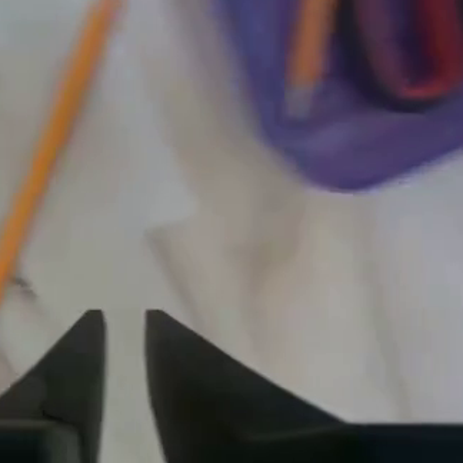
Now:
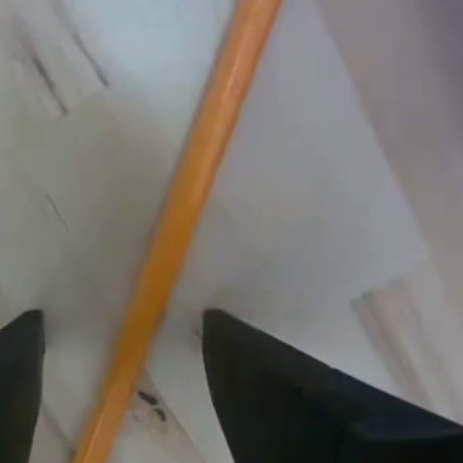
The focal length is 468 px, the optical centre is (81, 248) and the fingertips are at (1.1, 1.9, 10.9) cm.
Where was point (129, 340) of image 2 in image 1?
[7, 246]
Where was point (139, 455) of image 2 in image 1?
[14, 316]
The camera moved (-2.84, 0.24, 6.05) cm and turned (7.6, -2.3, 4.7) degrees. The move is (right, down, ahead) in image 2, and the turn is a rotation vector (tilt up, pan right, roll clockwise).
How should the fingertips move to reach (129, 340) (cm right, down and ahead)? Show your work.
Same point in image 1: (7, 246)
Lens distortion: small
Corrected for the turn = (7, 246) rotated by (-7.6, 2.3, -4.7) degrees = (28, 314)
Shift in x = 28 − 129 = -101 px
Pixels from centre = 28 − 81 = -53 px
Depth = (focal length × move right − pixels from centre × move ahead) / shift = (468 × (-2.84) − (-53) × 6.05) / (-101) = (-1329.12 − (-320.65)) / (-101) = -1008.47 / (-101) = 10.0 cm
Right of the camera = (x − centre x) × depth / focal length = (129 − 81) × 10.0 / 468 = 1.0 cm
Down from the camera = (y − centre y) × depth / focal length = (340 − 248) × 10.0 / 468 = 2.0 cm
Offset = (right, down, depth) − fingertips = (1.0, 2.0, 10.0) − (1.1, 1.9, 10.9) = (-0.1, 0.1, -0.9) cm
Between the fingers? yes
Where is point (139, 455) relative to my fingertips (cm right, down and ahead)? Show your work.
Same point in image 1: (14, 316)
Lens distortion: small
Corrected for the turn = (14, 316) rotated by (-7.6, 2.3, -4.7) degrees = (40, 385)
Shift in x = 40 − 139 = -99 px
Pixels from centre = 40 − 81 = -41 px
Depth = (focal length × move right − pixels from centre × move ahead) / shift = (468 × (-2.84) − (-41) × 6.05) / (-99) = (-1329.12 − (-248.05)) / (-99) = -1081.07 / (-99) = 10.9 cm
Right of the camera = (x − centre x) × depth / focal length = (139 − 81) × 10.9 / 468 = 1.4 cm
Down from the camera = (y − centre y) × depth / focal length = (455 − 248) × 10.9 / 468 = 4.8 cm
Offset = (right, down, depth) − fingertips = (1.4, 4.8, 10.9) − (1.1, 1.9, 10.9) = (0.3, 2.9, 0.0) cm
Between the fingers? no
